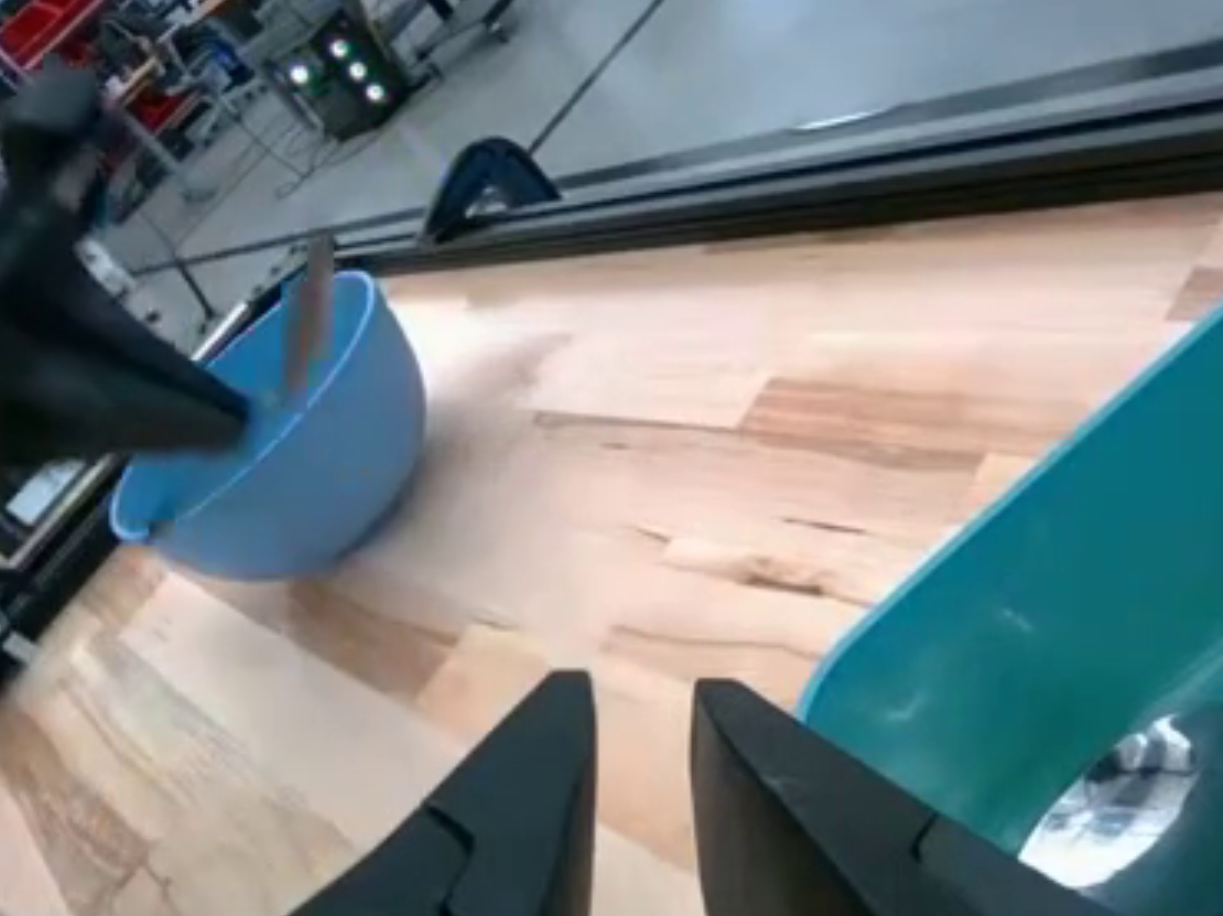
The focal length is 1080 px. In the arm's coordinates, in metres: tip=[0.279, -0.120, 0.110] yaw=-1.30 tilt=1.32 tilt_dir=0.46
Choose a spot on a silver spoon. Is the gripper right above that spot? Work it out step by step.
Silver spoon: at (1175, 828)
Where the gripper would land: below the image
Offset right in the image ≈ 0.036 m
Offset up in the image ≈ 0.029 m
Image right, in the arm's axes = (cos(yaw), sin(yaw)) = (cos(-1.30), sin(-1.30)) = (0.267, -0.964)
Image up, in the arm's axes = (-sin(yaw), cos(yaw)) = (0.964, 0.267)
Move = offset right * image right + offset up * image up = 0.036 * (0.267, -0.964) + 0.029 * (0.964, 0.267) = (0.038, -0.027) m
Goal = tip + move = (0.279, -0.120) + (0.038, -0.027) = (0.317, -0.147) m
Length of the move = sqrt(0.038^2 + (-0.027)^2) = 0.047 m
Lined up (within 0.02 m)? 0.047 >= 0.02, so no
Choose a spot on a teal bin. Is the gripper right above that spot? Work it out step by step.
Teal bin: at (1099, 613)
Where the gripper would land: below the image
Offset right in the image ≈ 0.042 m
Offset up in the image ≈ 0.067 m
Image right, in the arm's axes = (cos(yaw), sin(yaw)) = (cos(-1.30), sin(-1.30)) = (0.267, -0.964)
Image up, in the arm's axes = (-sin(yaw), cos(yaw)) = (0.964, 0.267)
Move = offset right * image right + offset up * image up = 0.042 * (0.267, -0.964) + 0.067 * (0.964, 0.267) = (0.076, -0.023) m
Goal = tip + move = (0.279, -0.120) + (0.076, -0.023) = (0.355, -0.143) m
Length of the move = sqrt(0.076^2 + (-0.023)^2) = 0.079 m
Lined up (within 0.02 m)? 0.079 >= 0.02, so no
